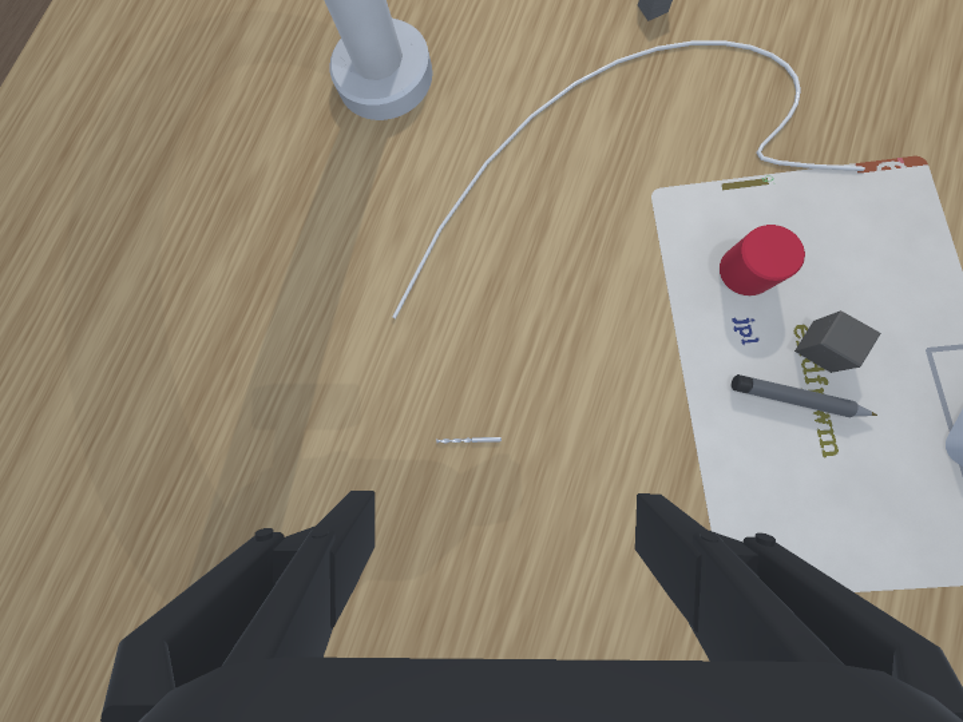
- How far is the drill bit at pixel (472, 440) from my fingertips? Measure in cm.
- 16.0 cm.
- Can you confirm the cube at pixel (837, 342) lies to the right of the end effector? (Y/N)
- Y.
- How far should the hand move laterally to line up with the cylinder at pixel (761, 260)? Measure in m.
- Right by 0.187 m.
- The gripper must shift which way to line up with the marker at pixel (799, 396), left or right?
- Right.
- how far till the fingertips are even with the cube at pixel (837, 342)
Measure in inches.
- 5.1 in.
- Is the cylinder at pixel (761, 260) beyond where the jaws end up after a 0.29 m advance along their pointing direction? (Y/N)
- N.
